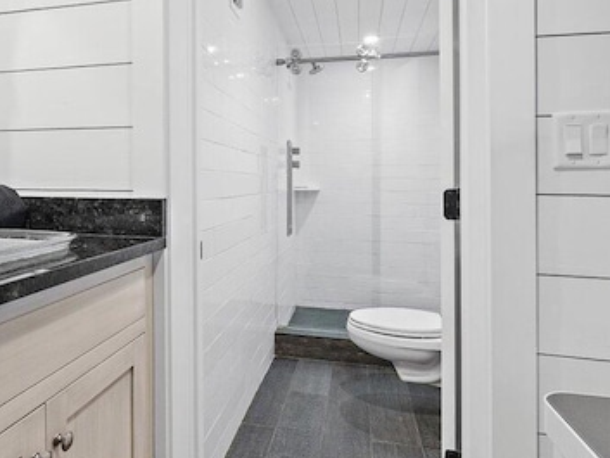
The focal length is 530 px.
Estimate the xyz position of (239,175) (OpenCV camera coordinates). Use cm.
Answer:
(-31, -25, 242)

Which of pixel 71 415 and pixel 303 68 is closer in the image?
pixel 71 415

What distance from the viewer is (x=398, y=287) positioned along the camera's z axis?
13.4ft

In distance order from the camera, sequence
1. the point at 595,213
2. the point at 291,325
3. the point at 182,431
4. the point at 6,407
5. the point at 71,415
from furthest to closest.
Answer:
the point at 291,325 → the point at 182,431 → the point at 595,213 → the point at 71,415 → the point at 6,407

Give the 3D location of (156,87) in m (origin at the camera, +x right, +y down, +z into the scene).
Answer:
(-0.40, -0.38, 1.36)

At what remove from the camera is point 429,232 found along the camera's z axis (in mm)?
4001

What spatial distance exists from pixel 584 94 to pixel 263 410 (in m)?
2.00

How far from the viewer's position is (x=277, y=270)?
354cm

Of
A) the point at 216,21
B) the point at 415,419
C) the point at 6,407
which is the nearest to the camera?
the point at 6,407

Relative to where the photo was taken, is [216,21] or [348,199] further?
[348,199]

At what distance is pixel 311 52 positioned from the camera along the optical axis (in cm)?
400

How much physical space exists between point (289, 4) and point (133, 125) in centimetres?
205

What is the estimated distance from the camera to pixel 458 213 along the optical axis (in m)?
1.55

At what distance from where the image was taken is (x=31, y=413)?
33.3 inches

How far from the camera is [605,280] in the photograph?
1196 millimetres

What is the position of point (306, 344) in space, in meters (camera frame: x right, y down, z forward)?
(0.00, 0.74, 3.39)

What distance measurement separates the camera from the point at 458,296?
62.7 inches

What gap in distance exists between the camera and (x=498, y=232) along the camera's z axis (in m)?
1.21

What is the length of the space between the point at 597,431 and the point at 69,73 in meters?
1.47

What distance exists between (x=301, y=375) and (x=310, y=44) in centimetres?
231

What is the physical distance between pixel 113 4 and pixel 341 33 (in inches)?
98.0

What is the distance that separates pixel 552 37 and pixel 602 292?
551mm

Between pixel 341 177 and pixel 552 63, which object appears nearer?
pixel 552 63
